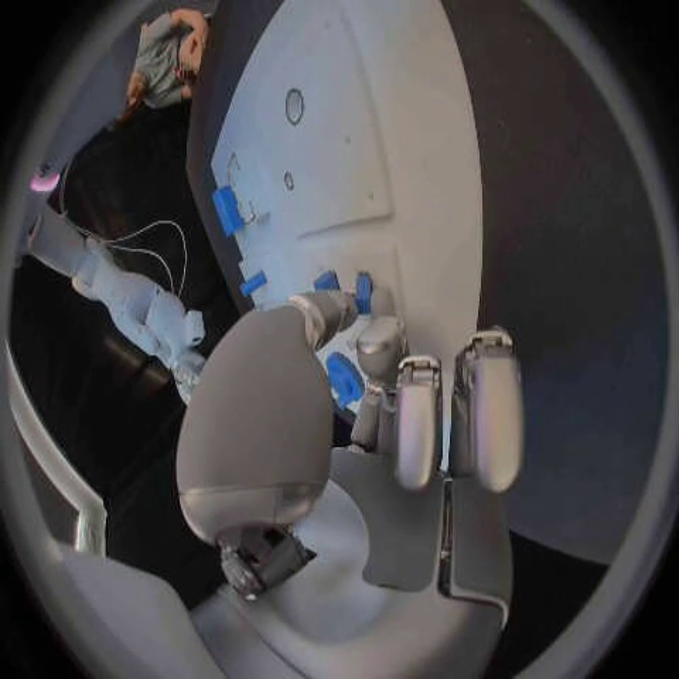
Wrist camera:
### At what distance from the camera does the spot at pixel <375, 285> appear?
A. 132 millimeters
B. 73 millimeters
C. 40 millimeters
A. 132 millimeters

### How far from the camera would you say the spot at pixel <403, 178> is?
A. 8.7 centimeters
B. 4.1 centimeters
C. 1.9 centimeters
A. 8.7 centimeters

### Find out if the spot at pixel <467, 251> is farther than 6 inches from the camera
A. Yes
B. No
B. No

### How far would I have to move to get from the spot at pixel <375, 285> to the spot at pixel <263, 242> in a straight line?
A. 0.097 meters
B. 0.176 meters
B. 0.176 meters

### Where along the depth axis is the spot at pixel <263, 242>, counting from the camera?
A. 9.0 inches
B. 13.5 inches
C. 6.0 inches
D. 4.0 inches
A. 9.0 inches

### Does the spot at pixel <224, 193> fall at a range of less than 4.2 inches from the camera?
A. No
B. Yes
A. No

